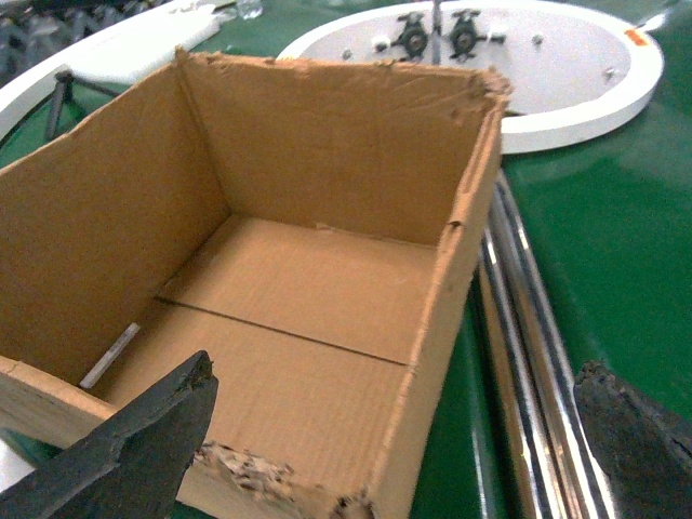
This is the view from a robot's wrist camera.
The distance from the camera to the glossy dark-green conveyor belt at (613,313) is 40.4 cm.
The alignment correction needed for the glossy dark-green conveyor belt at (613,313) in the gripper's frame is 22.9 cm right and 16.9 cm down.
